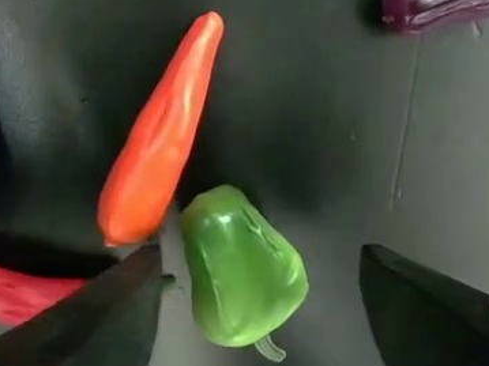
**Would rotating the camera to the right push the red pepper near (x=138, y=193) further from the centre of view?
Options: yes | no**
yes

**On a mirror-reversed display of this view, which side of the small green pepper near (x=249, y=291) would the red pepper near (x=138, y=193) show up on, right or left?
Options: right | left**
right

